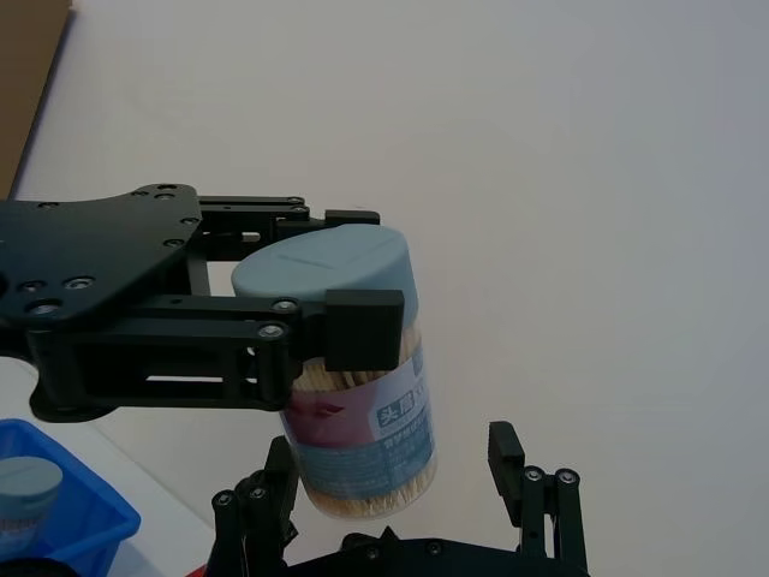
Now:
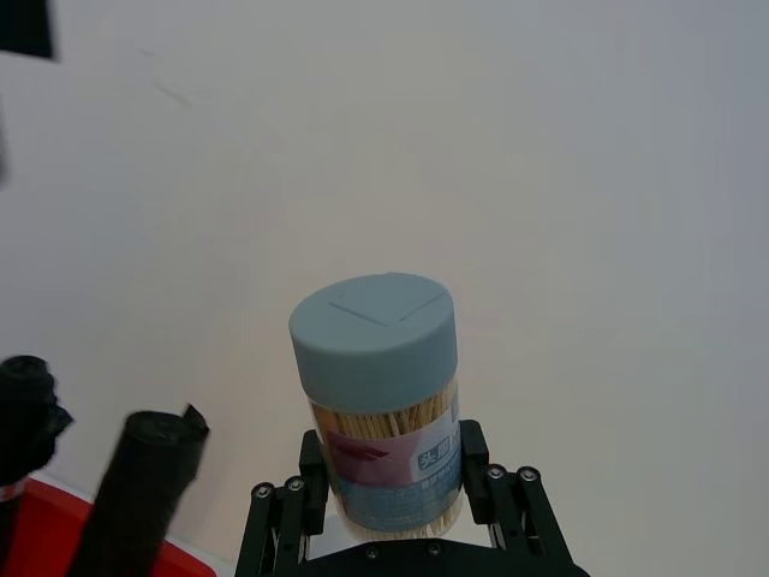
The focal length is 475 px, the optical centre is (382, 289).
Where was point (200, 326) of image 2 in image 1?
hidden
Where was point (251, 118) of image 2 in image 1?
[444, 258]
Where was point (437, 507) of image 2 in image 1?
on the gripper
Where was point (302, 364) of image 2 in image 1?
on the gripper
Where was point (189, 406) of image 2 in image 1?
[388, 530]
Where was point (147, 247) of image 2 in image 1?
hidden
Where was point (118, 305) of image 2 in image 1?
hidden
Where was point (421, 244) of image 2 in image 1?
[613, 381]
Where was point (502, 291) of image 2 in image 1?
[712, 438]
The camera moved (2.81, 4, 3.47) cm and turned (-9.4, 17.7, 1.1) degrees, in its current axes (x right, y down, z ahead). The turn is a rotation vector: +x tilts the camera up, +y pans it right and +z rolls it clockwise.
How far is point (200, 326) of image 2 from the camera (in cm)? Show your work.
Same point in image 1: hidden, so can't triangulate
Depth by eye ≈ 39.2 cm
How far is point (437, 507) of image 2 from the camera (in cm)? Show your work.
Same point in image 1: it moves with the camera, so can't triangulate
Depth by eye ≈ 13.8 cm
